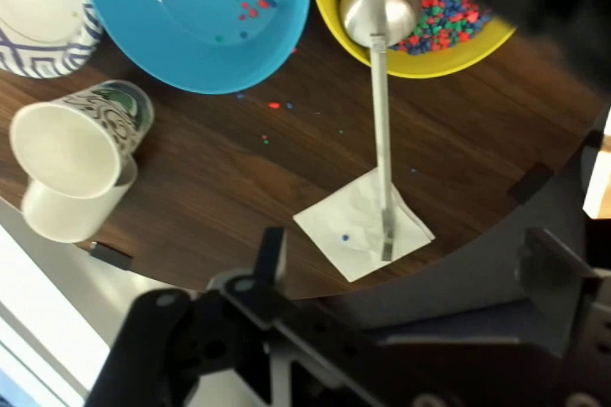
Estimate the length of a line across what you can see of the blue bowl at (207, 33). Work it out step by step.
True size ≈ 15.9 cm
Edge pixels: (112, 38), (298, 38)
Apparent size = 298 - 112 = 186 px
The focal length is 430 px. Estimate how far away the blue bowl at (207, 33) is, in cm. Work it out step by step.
Distance from the camera = focal length · true size / apparent size = 430 · 15.9 / 186 = 36.8 cm
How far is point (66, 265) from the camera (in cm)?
92.0
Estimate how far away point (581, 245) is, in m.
1.283
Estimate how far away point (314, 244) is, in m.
0.537
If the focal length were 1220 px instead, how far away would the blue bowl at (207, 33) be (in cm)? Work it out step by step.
Distance from the camera = focal length · true size / apparent size = 1220 · 15.9 / 186 = 104.3 cm
